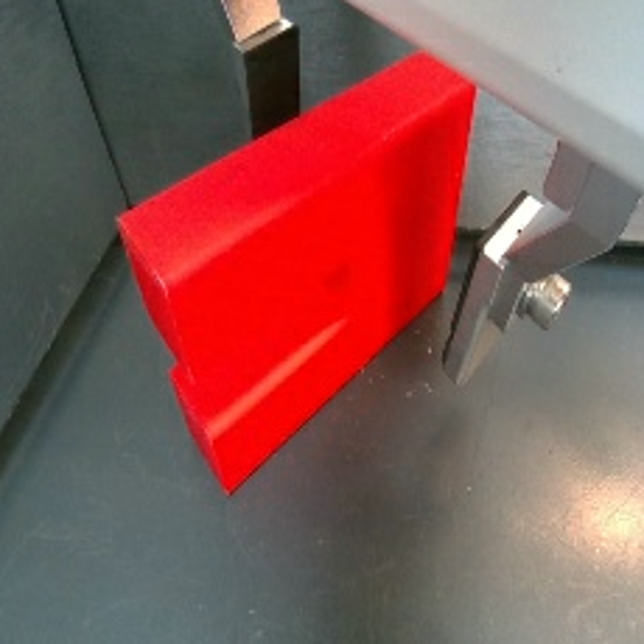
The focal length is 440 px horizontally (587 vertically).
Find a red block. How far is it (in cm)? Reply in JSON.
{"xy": [273, 275], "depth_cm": 10.3}
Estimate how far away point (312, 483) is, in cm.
13.1
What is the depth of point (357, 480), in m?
0.131
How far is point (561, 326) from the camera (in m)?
0.161
